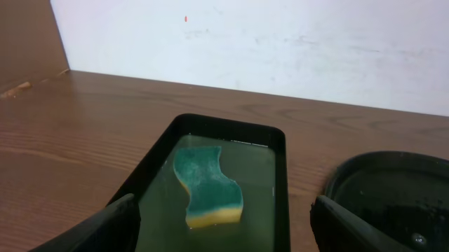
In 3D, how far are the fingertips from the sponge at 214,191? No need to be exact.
Right now, the sponge at 214,191 is 18 cm from the gripper tips.
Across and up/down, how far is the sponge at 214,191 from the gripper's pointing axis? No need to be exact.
The sideways and vertical offset from the gripper's axis to the sponge at 214,191 is 1 cm left and 12 cm down.
